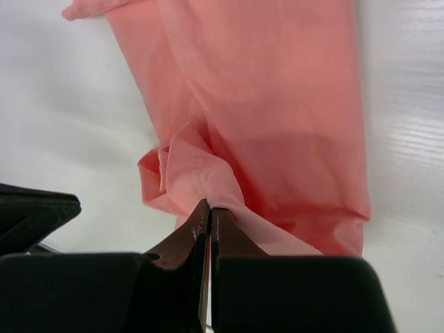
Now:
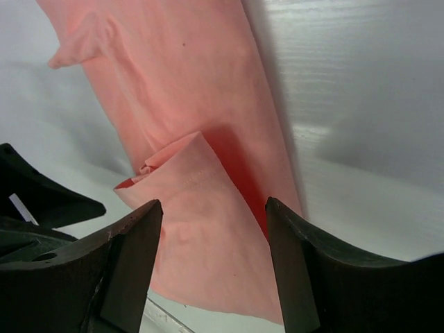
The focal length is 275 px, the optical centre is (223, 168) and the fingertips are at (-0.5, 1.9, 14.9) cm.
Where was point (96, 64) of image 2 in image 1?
[128, 12]
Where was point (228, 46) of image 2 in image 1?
out of view
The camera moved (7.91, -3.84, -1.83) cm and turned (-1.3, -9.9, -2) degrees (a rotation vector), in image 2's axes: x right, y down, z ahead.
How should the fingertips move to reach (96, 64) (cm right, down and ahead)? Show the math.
In image 1: (128, 12)
Lens distortion: small
Corrected for the turn = (128, 12) rotated by (1.3, 9.9, 2) degrees = (183, 8)
Parallax in x = 183 − 96 = 87 px
Pixels from centre = 183 − 223 = -40 px
Depth = (focal length × move right − pixels from centre × move ahead) ÷ parallax = (275 × 7.91 − (-40) × (-1.83)) ÷ 87 = (2175.25 − 73.2) ÷ 87 = 2102.05 ÷ 87 = 24.2 cm
Right of the camera ≈ -11.4 cm
Down from the camera ≈ -9.3 cm
Offset = (right, down, depth) − fingertips = (-11.4, -9.3, 24.2) − (-0.5, 1.9, 14.9) = (-10.9, -11.2, 9.3) cm
Would closing now pinch that exact spot? no
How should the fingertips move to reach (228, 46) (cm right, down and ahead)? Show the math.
In image 1: out of view, so can't triangulate
Depth ≈ 15.3 cm
Right of the camera = (x − centre x) × depth ÷ focal length = (228 − 223) × 15.3 ÷ 275 = 0.3 cm
Down from the camera = (y − centre y) × depth ÷ focal length = (46 − 168) × 15.3 ÷ 275 = -6.8 cm
Offset = (right, down, depth) − fingertips = (0.3, -6.8, 15.3) − (-0.5, 1.9, 14.9) = (0.8, -8.7, 0.4) cm
Would closing now pinch that exact spot? no
